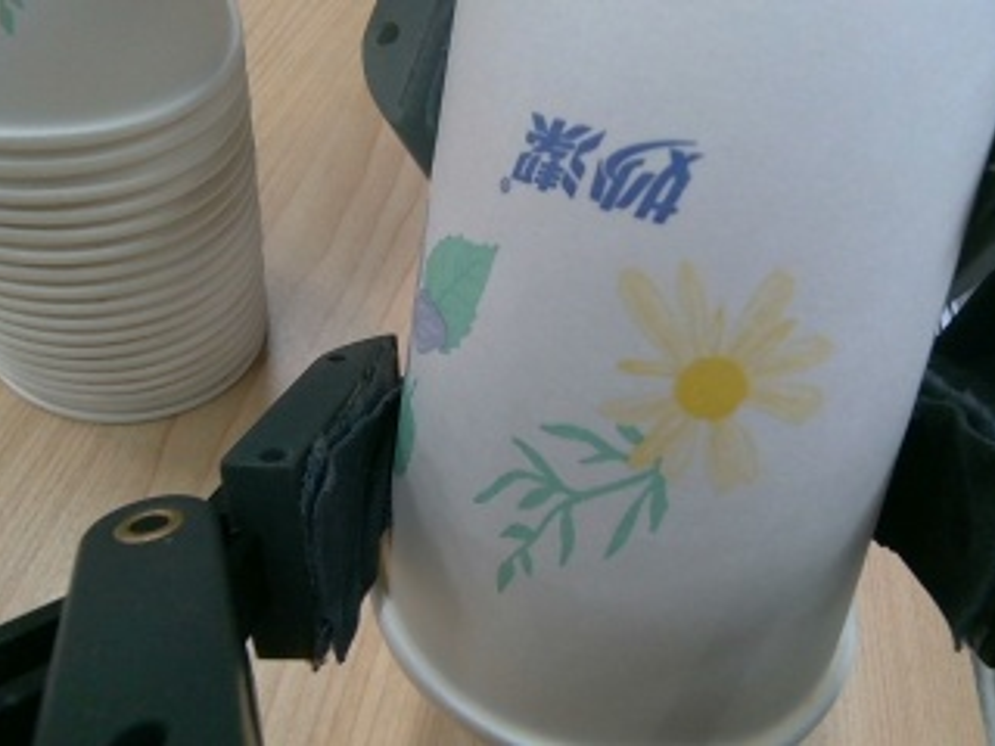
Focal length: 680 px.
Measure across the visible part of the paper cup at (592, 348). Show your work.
Real span ≈ 5.6 cm
Edge pixels: (416, 325), (915, 391)
Span in the image = sqrt((915 - 416)^2 + (391 - 325)^2) = 503 px
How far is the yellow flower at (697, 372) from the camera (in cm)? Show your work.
Real span ≈ 1.9 cm
Edge pixels: (624, 362), (818, 390)
Span in the image = sqrt((818 - 624)^2 + (390 - 362)^2) = 196 px
Distance = focal length * real span / span in the image = 680 * 1.9 / 196 = 6.6 cm
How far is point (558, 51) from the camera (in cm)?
6.0
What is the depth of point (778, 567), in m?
0.074
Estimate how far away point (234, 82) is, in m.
0.135
